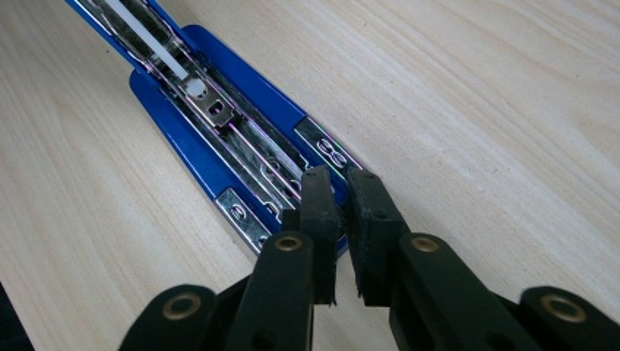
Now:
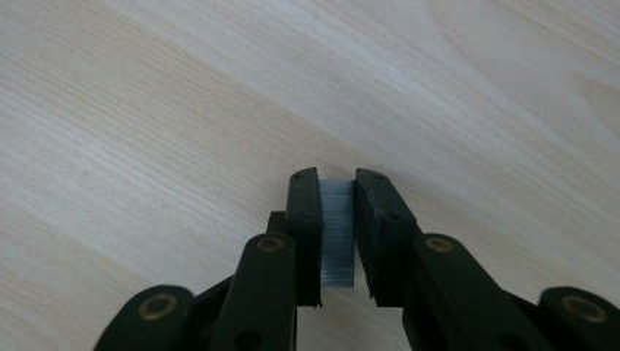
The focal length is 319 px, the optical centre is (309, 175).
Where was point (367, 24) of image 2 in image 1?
out of view
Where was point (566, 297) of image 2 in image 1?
on the gripper
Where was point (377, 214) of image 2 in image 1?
on the gripper
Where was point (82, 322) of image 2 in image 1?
out of view
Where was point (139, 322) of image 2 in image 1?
on the gripper
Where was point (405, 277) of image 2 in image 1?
on the gripper
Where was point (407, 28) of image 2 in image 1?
out of view
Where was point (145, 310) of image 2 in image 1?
on the gripper
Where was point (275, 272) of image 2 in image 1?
on the gripper
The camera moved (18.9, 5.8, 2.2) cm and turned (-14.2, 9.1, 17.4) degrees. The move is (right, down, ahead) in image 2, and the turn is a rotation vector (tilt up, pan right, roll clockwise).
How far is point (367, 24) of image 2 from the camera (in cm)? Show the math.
In image 1: out of view, so can't triangulate
Depth by eye ≈ 11.8 cm
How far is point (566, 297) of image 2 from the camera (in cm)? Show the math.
In image 1: it moves with the camera, so can't triangulate
Depth by eye ≈ 5.7 cm
